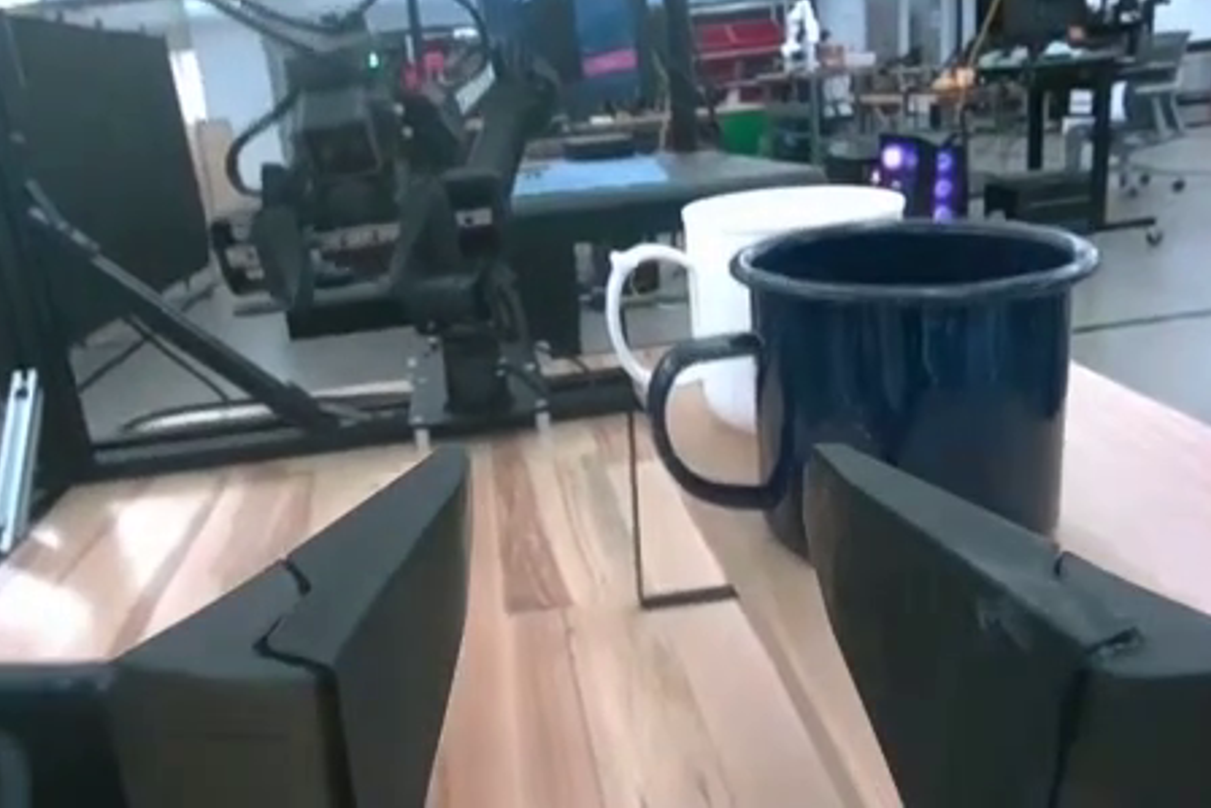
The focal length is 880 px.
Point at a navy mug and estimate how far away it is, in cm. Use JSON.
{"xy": [909, 309], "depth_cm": 22.1}
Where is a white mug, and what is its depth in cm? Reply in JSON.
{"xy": [728, 222], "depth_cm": 34.8}
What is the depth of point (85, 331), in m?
0.757
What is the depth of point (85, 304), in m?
0.737
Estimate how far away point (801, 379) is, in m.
0.246
